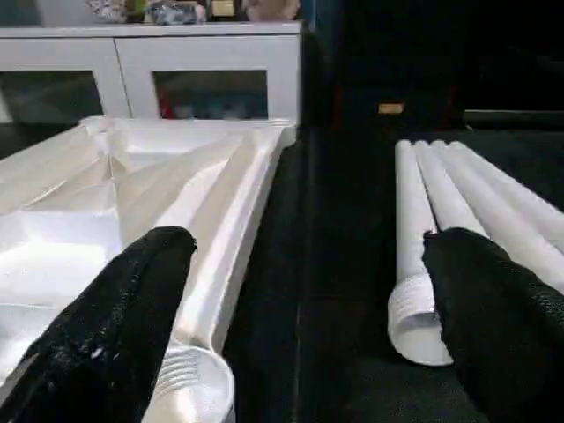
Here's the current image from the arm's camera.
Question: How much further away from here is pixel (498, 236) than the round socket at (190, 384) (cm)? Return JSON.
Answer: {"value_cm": 12.6}

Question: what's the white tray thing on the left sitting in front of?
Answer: it's in front of a white cabinet with dark glass panels.

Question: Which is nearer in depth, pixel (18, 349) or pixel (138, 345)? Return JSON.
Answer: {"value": "pixel (138, 345)"}

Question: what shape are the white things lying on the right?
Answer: long, round tubes

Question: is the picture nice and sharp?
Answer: no, it's a bit soft and grainy, especially toward the back.

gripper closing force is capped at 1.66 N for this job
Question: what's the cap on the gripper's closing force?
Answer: the closing force is capped at 1.66 N.

